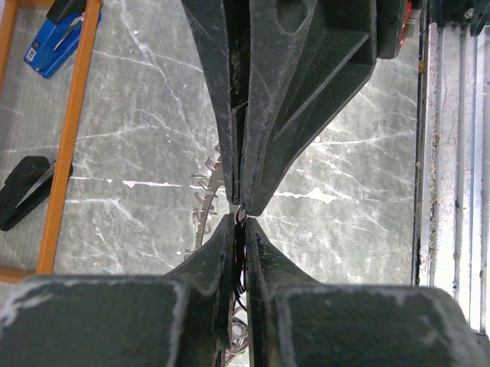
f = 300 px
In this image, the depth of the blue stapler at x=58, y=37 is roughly 496 mm.
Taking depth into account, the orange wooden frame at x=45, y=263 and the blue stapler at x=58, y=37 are 371 mm apart.
